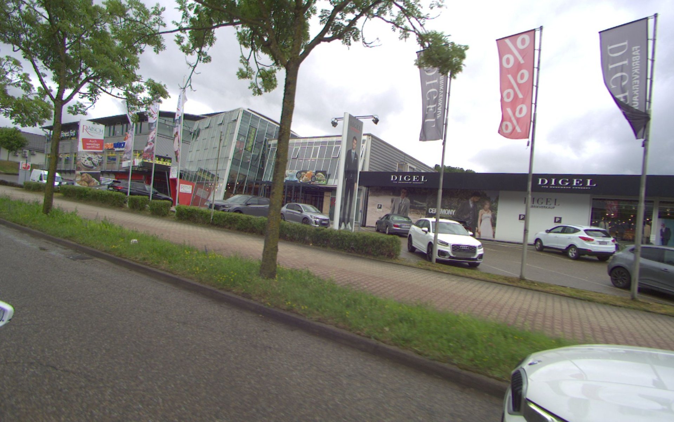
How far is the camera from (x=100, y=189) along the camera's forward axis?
22.7m

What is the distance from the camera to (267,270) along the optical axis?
6.29 m

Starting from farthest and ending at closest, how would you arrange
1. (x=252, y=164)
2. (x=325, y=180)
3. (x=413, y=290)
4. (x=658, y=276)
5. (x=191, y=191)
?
(x=191, y=191) > (x=252, y=164) > (x=325, y=180) > (x=658, y=276) > (x=413, y=290)

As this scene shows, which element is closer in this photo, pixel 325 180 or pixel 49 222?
pixel 49 222

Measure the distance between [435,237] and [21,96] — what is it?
22927 mm

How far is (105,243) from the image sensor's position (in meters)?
8.45

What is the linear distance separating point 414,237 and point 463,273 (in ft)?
13.9

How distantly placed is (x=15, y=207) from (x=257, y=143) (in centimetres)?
2583

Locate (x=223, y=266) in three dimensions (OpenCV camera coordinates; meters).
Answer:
(-2.23, 0.85, 6.74)

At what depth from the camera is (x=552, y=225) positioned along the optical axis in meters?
21.7

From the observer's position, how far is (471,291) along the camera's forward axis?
8.06m

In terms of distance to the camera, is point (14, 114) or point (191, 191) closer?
point (14, 114)

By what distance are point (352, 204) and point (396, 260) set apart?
3.93 meters

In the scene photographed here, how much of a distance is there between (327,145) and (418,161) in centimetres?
1330

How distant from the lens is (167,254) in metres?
7.81

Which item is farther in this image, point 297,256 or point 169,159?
point 169,159

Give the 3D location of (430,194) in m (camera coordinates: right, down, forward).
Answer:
(6.94, -1.87, 26.04)

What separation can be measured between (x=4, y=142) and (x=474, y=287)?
97.8m

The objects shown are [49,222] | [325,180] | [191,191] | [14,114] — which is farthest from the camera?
[191,191]

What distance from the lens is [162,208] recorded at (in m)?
18.1

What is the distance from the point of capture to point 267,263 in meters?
6.36

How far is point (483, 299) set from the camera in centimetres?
737

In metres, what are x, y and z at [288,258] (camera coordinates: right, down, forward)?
(-1.46, 1.05, 10.07)
